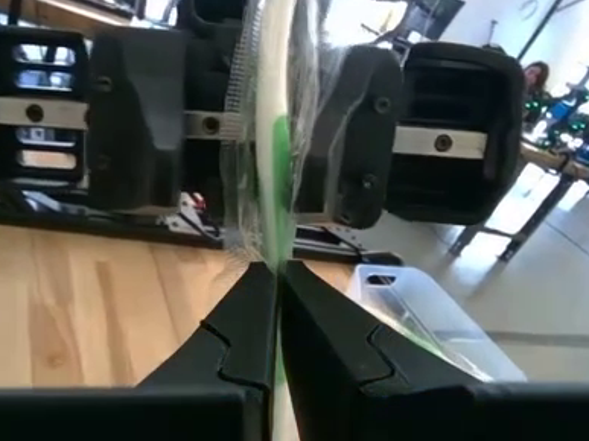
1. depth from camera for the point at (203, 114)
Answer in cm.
About 16.6 cm.
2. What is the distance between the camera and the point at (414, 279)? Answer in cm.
About 69.9 cm.
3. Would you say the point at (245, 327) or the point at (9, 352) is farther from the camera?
The point at (9, 352).
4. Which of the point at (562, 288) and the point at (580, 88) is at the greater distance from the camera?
The point at (580, 88).
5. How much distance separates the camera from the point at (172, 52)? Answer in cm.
About 14.7 cm.
